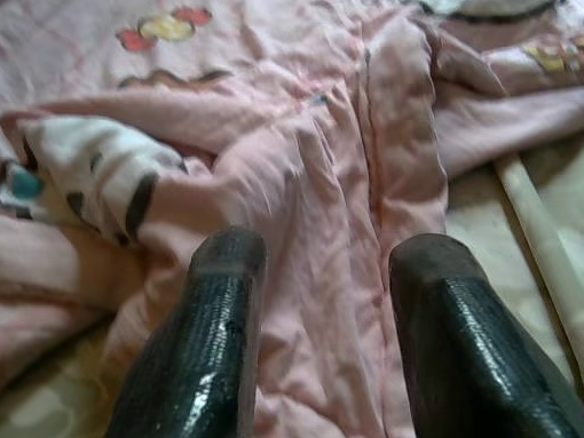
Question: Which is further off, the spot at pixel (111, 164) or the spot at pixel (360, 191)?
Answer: spot at pixel (360, 191)

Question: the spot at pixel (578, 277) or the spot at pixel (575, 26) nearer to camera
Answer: spot at pixel (578, 277)

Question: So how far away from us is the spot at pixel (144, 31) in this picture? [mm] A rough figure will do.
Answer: 539

